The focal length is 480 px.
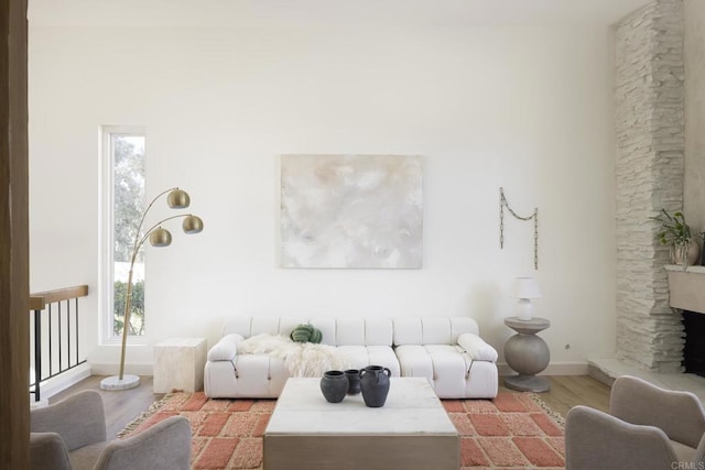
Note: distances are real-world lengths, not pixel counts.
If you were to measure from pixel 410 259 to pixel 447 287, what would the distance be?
49 cm

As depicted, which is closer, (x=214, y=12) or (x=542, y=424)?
(x=542, y=424)

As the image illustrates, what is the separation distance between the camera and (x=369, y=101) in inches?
193

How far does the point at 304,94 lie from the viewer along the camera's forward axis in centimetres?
490

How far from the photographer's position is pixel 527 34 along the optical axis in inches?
194

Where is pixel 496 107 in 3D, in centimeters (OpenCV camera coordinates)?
(148, -132, 493)

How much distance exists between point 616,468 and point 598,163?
3725 millimetres

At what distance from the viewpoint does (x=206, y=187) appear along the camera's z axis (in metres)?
4.88

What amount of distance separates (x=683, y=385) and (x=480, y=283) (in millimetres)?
1873

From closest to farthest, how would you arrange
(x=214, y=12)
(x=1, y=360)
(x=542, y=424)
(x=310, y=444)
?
1. (x=1, y=360)
2. (x=310, y=444)
3. (x=542, y=424)
4. (x=214, y=12)

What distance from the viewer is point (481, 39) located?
16.1 feet

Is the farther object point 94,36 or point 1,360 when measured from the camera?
point 94,36

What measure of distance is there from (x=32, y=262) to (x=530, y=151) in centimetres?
519

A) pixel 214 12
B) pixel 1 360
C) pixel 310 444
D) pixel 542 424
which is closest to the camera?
pixel 1 360

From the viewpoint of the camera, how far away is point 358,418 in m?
2.62

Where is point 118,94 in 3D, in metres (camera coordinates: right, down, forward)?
(-2.39, -1.44, 4.88)

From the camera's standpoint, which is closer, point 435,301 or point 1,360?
point 1,360

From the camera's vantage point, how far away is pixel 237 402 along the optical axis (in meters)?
4.03

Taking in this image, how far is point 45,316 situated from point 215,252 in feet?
6.02

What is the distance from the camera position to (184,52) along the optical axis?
489cm

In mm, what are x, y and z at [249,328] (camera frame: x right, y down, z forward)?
(-988, 898, 4594)

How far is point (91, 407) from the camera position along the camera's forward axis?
231 cm

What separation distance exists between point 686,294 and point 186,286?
463 centimetres
